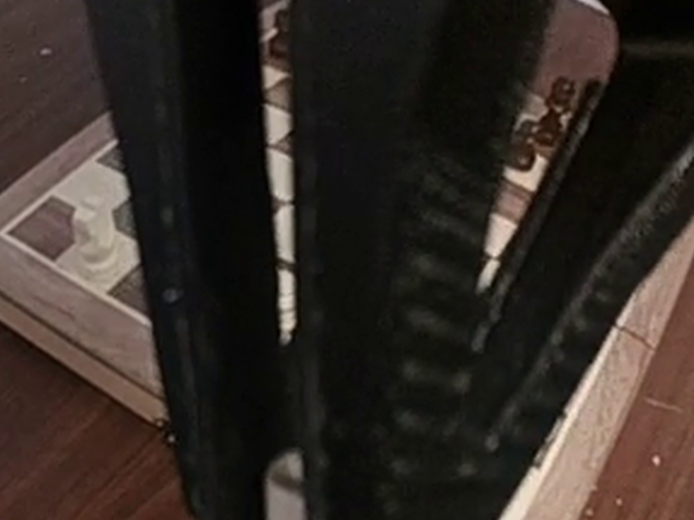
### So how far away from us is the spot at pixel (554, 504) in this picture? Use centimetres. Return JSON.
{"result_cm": 28.3}

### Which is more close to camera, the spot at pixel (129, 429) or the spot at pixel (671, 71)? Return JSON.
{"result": "spot at pixel (671, 71)"}

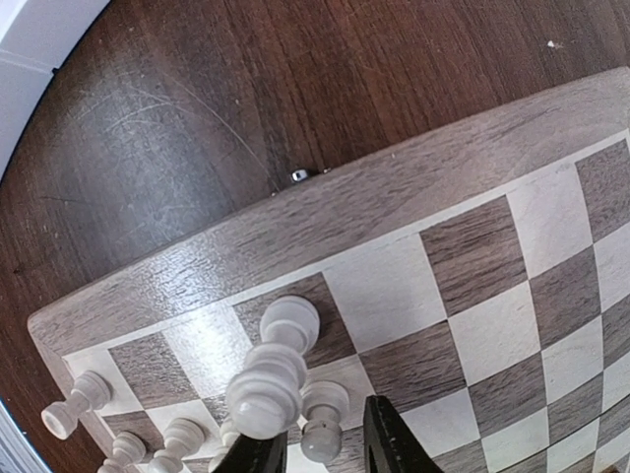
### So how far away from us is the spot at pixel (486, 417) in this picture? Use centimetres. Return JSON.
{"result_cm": 10.3}

